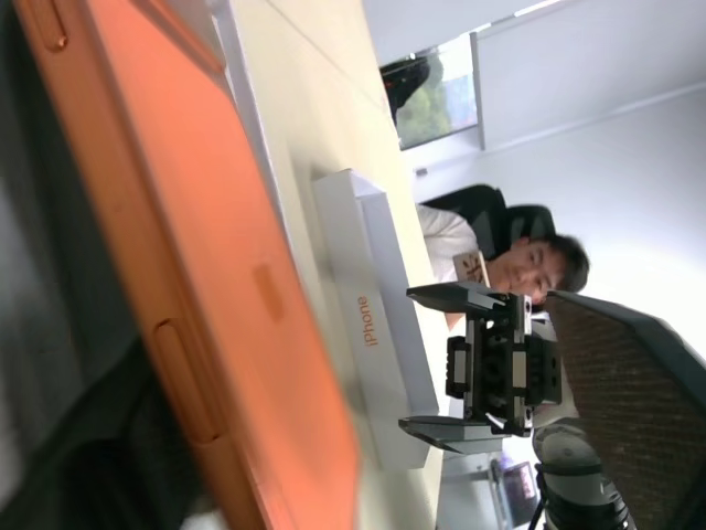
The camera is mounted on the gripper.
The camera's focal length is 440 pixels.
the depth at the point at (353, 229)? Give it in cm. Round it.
27
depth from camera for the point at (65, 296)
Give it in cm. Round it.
9
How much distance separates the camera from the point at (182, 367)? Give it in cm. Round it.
6
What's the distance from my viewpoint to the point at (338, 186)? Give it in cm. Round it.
27
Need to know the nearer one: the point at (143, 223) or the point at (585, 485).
point at (143, 223)
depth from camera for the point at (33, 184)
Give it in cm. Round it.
9
